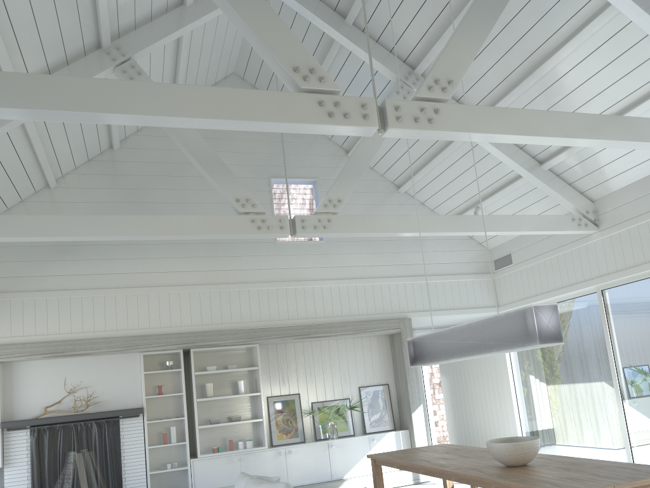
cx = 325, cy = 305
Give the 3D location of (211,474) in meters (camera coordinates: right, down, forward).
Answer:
(-1.50, 2.22, 7.38)

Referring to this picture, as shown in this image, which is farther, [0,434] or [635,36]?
[0,434]

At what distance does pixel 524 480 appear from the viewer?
139 inches

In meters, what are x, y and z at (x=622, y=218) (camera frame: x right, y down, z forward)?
(3.58, -1.05, 6.73)

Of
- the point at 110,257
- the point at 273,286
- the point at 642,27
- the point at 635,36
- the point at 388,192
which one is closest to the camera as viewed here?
the point at 642,27

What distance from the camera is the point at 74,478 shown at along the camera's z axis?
7.71 meters

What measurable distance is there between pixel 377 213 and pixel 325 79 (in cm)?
526

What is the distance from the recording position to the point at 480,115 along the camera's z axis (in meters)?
3.89

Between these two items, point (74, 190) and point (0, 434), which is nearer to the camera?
point (0, 434)

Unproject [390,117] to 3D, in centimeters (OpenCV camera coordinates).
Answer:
(43, -123, 366)

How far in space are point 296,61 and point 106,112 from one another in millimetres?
1202

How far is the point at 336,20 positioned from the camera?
253 inches

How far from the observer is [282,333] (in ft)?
25.8

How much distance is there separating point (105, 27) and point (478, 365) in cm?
749

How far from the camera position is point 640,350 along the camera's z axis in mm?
6621

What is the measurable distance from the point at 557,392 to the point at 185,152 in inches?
236

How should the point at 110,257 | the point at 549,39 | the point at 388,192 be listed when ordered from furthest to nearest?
the point at 388,192
the point at 110,257
the point at 549,39

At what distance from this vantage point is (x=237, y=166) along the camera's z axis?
26.9 feet

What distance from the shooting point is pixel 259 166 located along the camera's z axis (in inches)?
327

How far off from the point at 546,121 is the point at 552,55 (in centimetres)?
199

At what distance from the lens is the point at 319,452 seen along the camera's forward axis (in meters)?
7.87

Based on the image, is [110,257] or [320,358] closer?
[110,257]

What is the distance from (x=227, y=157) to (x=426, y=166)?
2.89m
